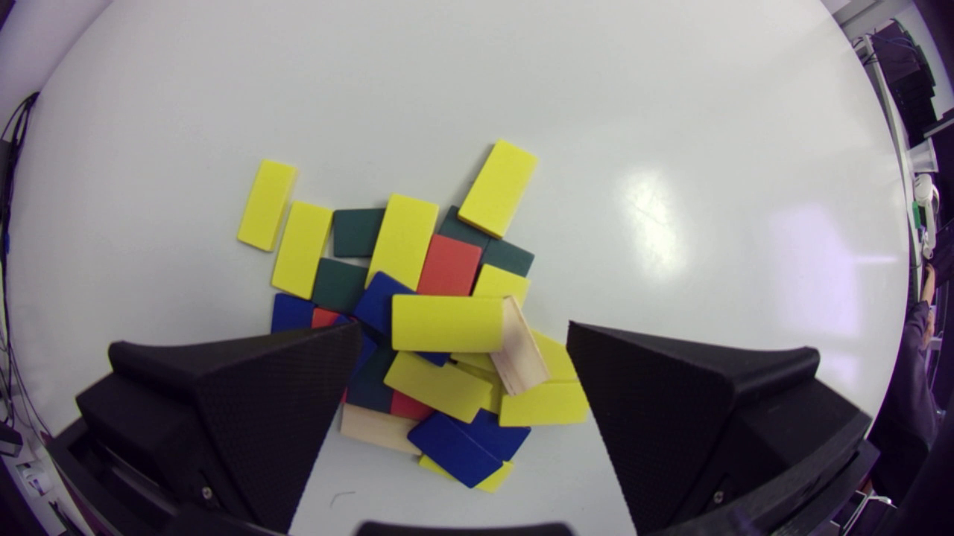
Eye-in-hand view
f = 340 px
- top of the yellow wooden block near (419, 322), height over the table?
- 22 mm
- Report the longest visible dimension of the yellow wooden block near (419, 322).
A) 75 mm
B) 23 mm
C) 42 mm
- C) 42 mm
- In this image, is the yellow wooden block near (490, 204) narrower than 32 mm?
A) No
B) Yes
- B) Yes
